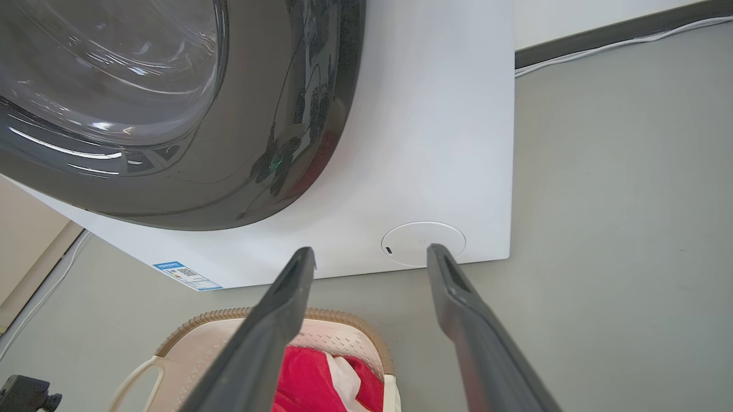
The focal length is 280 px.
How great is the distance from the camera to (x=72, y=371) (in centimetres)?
58.8

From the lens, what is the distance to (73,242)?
2.943ft

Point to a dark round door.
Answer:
(172, 103)

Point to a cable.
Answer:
(623,43)

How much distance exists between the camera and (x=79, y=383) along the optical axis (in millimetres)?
560

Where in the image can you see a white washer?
(435, 143)

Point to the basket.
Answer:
(344,338)

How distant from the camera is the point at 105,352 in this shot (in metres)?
0.59

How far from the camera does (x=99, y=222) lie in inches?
15.51
